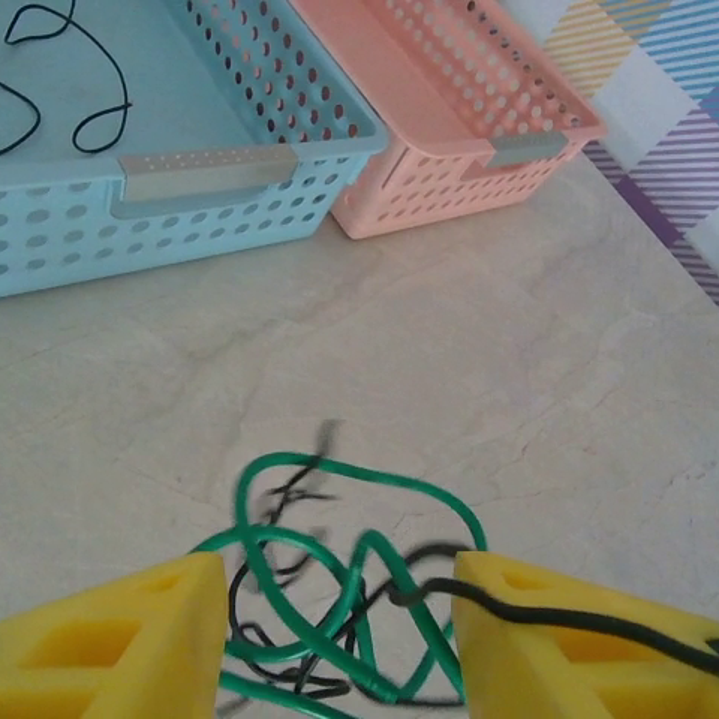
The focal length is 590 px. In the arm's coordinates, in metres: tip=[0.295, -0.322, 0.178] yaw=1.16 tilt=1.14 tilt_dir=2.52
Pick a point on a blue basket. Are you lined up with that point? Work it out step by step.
Blue basket: at (285, 113)
Where the gripper would land if lowered vertically: (163, 701)
Offset right in the image ≈ 0.013 m
Offset up in the image ≈ 0.303 m
Image right, in the arm's axes = (cos(yaw), sin(yaw)) = (cos(1.16), sin(1.16)) = (0.399, 0.917)
Image up, in the arm's axes = (-sin(yaw), cos(yaw)) = (-0.917, 0.399)
Move = offset right × image right + offset up × image up = 0.013 × (0.399, 0.917) + 0.303 × (-0.917, 0.399) = (-0.273, 0.133) m
New position = tip + move = (0.295, -0.322) + (-0.273, 0.133) = (0.022, -0.189) m
Distance to move = √((-0.273)² + 0.133²) = 0.304 m
Lined up (within 0.02 m)? 0.304 ≥ 0.02, so no
